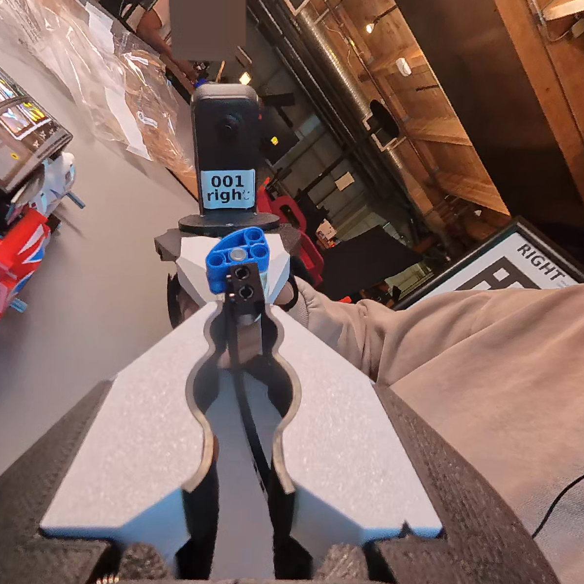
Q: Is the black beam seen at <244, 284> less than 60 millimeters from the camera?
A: no
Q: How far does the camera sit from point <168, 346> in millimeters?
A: 104
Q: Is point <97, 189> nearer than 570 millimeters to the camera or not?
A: yes
